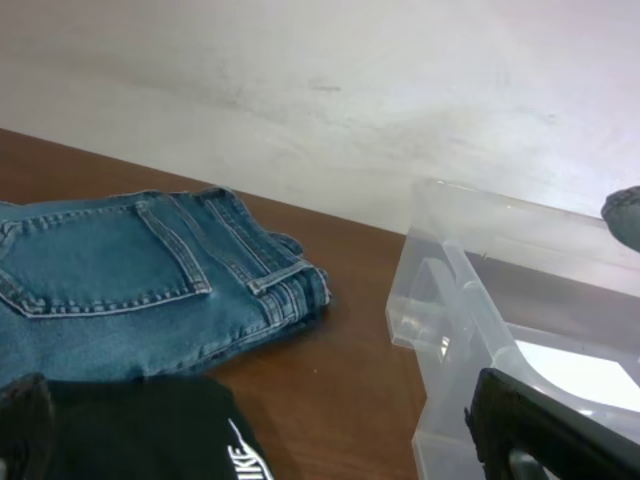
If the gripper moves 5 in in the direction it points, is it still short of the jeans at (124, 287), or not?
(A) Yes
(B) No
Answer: A
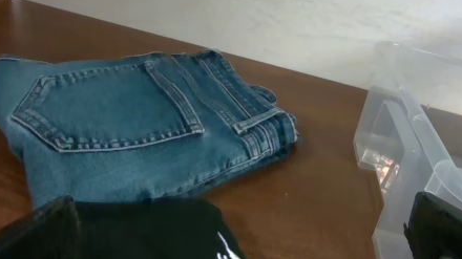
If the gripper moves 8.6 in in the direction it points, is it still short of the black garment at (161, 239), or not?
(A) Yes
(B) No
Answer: B
